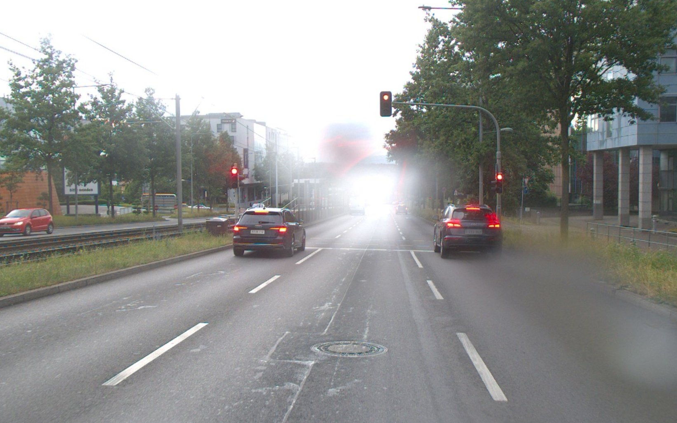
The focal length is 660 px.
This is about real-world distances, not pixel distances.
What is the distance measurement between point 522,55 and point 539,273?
6.89m

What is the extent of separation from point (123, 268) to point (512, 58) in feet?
43.3

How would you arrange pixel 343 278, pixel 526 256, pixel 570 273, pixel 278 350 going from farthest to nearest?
pixel 526 256
pixel 570 273
pixel 343 278
pixel 278 350

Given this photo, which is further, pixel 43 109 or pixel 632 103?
pixel 43 109

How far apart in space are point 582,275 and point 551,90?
909cm

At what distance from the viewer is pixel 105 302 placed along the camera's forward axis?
10.3 metres

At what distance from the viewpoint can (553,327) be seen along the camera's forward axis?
28.8 ft

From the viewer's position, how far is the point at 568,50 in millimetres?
19952

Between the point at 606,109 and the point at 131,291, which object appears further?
the point at 606,109

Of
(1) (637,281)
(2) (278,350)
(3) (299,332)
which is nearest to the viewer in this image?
(2) (278,350)

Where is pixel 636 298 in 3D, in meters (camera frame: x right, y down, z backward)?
(5.01, 1.40, -11.23)

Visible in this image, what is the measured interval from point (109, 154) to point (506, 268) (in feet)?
167

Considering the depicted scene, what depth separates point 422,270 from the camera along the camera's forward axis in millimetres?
16557

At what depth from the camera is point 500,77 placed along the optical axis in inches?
856

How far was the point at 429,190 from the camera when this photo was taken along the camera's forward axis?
67.8 meters

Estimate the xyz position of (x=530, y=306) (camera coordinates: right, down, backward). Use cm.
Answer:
(310, 146, -1077)

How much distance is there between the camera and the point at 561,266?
16548mm

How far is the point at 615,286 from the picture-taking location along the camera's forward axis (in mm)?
12439

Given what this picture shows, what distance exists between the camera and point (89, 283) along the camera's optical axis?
12110 mm

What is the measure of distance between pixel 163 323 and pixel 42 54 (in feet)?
165

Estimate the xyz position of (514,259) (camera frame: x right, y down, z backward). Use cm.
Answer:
(546, 143, -2072)

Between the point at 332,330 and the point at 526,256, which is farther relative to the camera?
the point at 526,256

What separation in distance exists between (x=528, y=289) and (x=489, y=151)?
20.8 m
